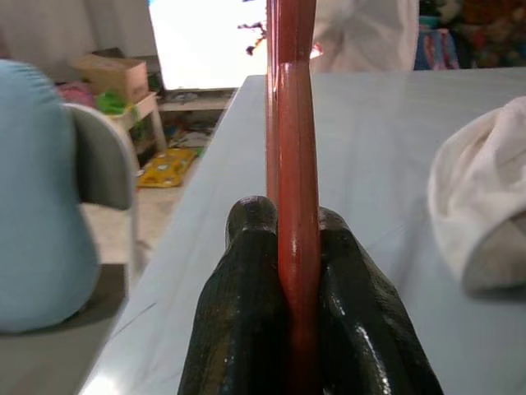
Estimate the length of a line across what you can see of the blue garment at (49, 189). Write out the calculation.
Actual size ≈ 43.5 cm
Edges: (49, 82), (49, 325)
Size in the image = 325 - 82 = 243 px
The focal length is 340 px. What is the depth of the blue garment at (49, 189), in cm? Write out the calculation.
Depth = focal length * actual size / size in the image = 340 * 43.5 / 243 = 60.9 cm
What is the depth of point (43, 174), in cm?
57.4
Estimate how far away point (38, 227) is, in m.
0.574
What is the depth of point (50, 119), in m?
0.581
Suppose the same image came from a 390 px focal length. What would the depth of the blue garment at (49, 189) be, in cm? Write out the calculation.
Depth = focal length * actual size / size in the image = 390 * 43.5 / 243 = 69.8 cm
